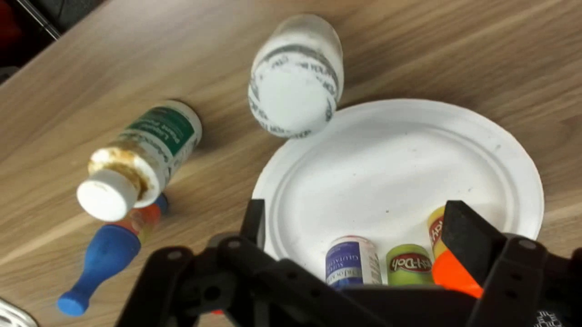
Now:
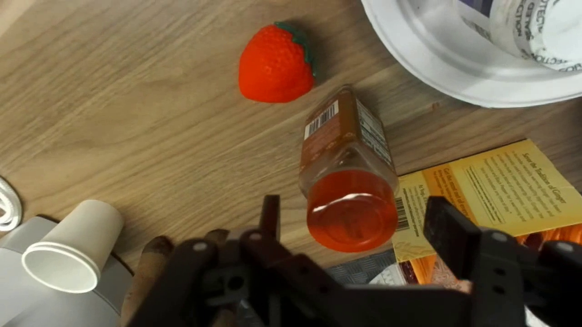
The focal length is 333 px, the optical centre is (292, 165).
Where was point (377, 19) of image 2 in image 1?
hidden
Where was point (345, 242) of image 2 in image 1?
out of view
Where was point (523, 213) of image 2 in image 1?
out of view
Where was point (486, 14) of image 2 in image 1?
hidden
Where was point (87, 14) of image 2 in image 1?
hidden
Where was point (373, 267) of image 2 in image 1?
out of view
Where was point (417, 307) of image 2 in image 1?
on the gripper
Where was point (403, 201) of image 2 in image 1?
out of view
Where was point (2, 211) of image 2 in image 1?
out of view
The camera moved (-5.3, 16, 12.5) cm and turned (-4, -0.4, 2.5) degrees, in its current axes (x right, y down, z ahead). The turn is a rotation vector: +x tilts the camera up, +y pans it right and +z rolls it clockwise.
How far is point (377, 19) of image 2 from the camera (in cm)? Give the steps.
In image 1: hidden, so can't triangulate
Depth by eye ~ 18.5 cm
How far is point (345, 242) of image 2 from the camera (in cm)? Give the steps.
In image 1: out of view, so can't triangulate
Depth by eye ~ 16.8 cm
